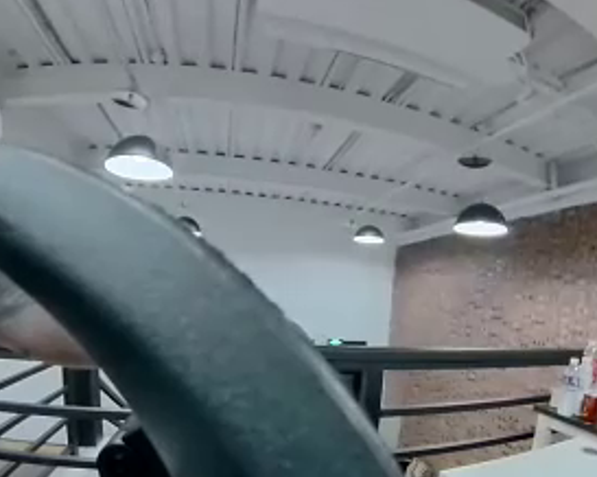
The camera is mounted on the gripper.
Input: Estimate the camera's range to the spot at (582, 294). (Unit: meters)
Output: The camera's distance to the spot at (582, 294) comes out to 2.81 metres.
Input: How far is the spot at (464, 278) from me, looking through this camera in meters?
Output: The camera sees the spot at (464, 278) at a depth of 4.78 metres.
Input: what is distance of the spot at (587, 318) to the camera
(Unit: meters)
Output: In camera coordinates, the spot at (587, 318) has a depth of 2.68 metres.
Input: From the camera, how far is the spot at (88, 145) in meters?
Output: From the lens, the spot at (88, 145) is about 4.20 metres away.
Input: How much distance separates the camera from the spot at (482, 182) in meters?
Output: From where the picture was taken, the spot at (482, 182) is about 4.54 metres away.
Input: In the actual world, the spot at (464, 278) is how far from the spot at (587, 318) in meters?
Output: Between the spot at (464, 278) and the spot at (587, 318), the distance is 2.14 metres.
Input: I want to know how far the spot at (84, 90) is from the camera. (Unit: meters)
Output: The spot at (84, 90) appears at a camera distance of 2.54 metres.
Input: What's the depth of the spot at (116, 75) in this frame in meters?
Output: The camera sees the spot at (116, 75) at a depth of 2.61 metres.
